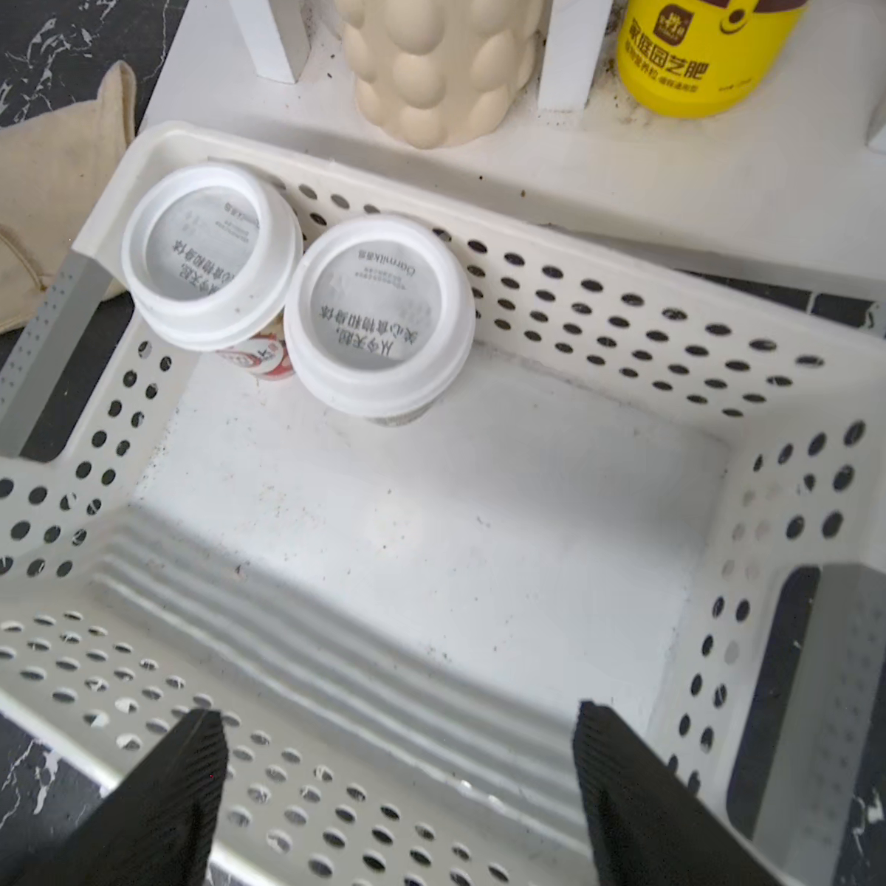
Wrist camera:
### how far is the yellow bottle away from the gripper tips
a. 10.7 inches b. 40.9 inches c. 20.9 inches d. 79.9 inches
a.

